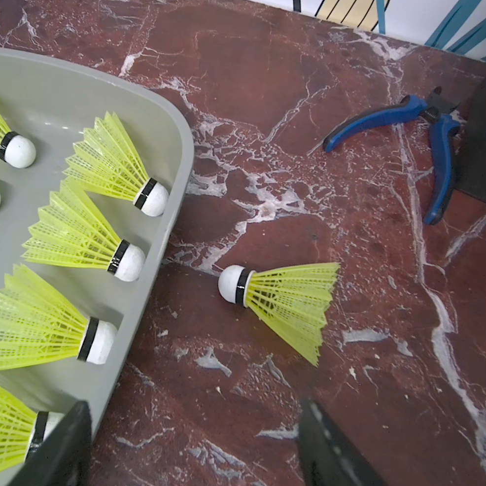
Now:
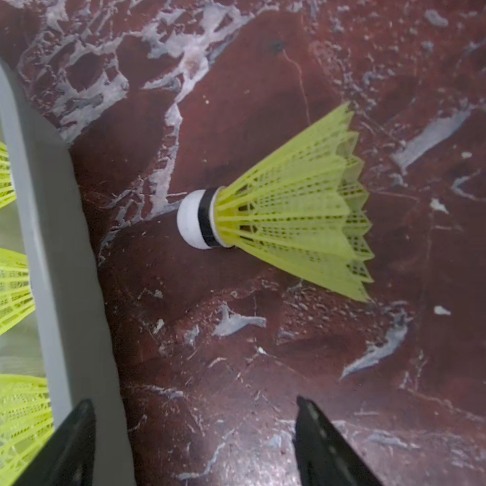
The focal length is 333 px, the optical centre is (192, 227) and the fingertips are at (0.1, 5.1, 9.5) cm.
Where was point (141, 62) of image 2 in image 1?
[239, 188]
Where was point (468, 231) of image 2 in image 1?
[360, 396]
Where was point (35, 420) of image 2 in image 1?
[56, 324]
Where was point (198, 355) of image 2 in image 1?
[178, 367]
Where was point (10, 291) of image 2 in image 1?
[102, 247]
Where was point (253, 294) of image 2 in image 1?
[231, 353]
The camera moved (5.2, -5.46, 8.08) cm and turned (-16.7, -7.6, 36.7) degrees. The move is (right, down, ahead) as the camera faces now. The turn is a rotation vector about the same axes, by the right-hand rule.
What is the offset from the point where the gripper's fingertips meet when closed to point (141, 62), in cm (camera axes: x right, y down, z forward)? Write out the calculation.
Same point in image 1: (239, 188)
Lens distortion: small
Corrected for the turn = (239, 188) rotated by (16.7, 7.6, -36.7) degrees = (219, 49)
Parallax in x = 219 − 141 = 78 px
Pixels from centre = 219 − 192 = 27 px
Depth = (focal length × move right − pixels from centre × move ahead) / parallax = (333 × 5.2 − 27 × 8.08) / 78 = (1731.6 − 218.16) / 78 = 1513.44 / 78 = 19.4 cm
Right of the camera ≈ -3.0 cm
Down from the camera ≈ -9.0 cm
Offset = (right, down, depth) − fingertips = (-3.0, -9.0, 19.4) − (0.1, 5.1, 9.5) = (-3.1, -14.1, 9.9) cm
Would closing now pinch that exact spot? no
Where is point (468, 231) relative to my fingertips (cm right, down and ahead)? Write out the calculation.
Same point in image 1: (360, 396)
Lens distortion: small, but non-square pixels can throw off triangulation
Depth by eye ≈ 13.5 cm
Right of the camera = (x − centre x) × depth / focal length = (468 − 192) × 13.5 / 333 = 11.2 cm
Down from the camera = (y − centre y) × depth / focal length = (231 − 227) × 13.5 / 333 = 0.2 cm
Offset = (right, down, depth) − fingertips = (11.2, 0.2, 13.5) − (0.1, 5.1, 9.5) = (11.1, -4.9, 4.0) cm
Would closing now pinch that exact spot? no
